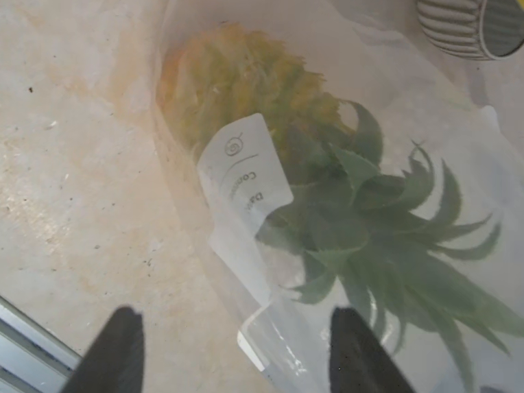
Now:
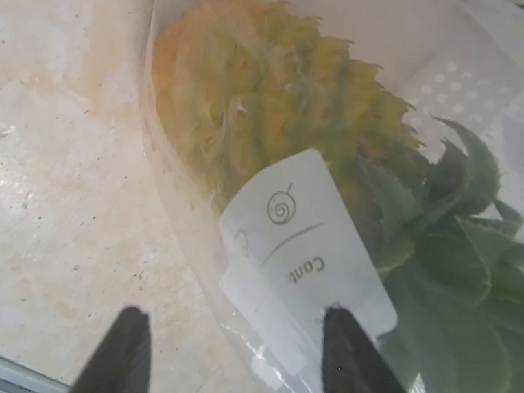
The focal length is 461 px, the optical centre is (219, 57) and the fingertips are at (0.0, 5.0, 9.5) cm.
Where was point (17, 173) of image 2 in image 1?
[57, 159]
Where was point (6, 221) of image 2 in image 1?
[46, 198]
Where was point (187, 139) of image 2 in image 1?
[178, 122]
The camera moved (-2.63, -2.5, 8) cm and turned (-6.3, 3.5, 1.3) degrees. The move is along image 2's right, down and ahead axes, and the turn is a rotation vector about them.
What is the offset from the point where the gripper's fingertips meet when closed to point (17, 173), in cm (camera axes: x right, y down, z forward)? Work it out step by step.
Same point in image 1: (57, 159)
Lens distortion: small
With the camera's turn undone = (57, 159) rotated by (6.3, -3.5, -1.3) degrees = (30, 113)
Shift in y = 113 - 173 = -60 px
Pixels from centre = 113 - 57 = 56 px
Depth = (focal length * move down - pixels from centre * move ahead) / shift = (461 * (-2.5) - 56 * 8) / (-60) = (-1152.5 - 448) / (-60) = -1600.5 / (-60) = 26.7 cm
Right of the camera: about -11.7 cm
Down from the camera: about 6.3 cm
From the fingertips = (right, down, depth) - fingertips = (-11.7, 6.3, 26.7) - (0.0, 5.0, 9.5) = (-11.7, 1.3, 17.2) cm
If I closed now, would that point be between the fingertips? no
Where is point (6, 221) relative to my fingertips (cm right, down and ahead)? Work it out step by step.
Same point in image 1: (46, 198)
Lens distortion: small
With the camera's turn undone = (46, 198) rotated by (6.3, -3.5, -1.3) degrees = (21, 151)
Shift in y = 151 - 221 = -70 px
Pixels from centre = 151 - 57 = 94 px
Depth = (focal length * move down - pixels from centre * move ahead) / shift = (461 * (-2.5) - 94 * 8) / (-70) = (-1152.5 - 752) / (-70) = -1904.5 / (-70) = 27.2 cm
Right of the camera: about -12.6 cm
Down from the camera: about 9.1 cm
From the fingertips = (right, down, depth) - fingertips = (-12.6, 9.1, 27.2) - (0.0, 5.0, 9.5) = (-12.6, 4.1, 17.7) cm
If I closed now, would that point be between the fingertips? no
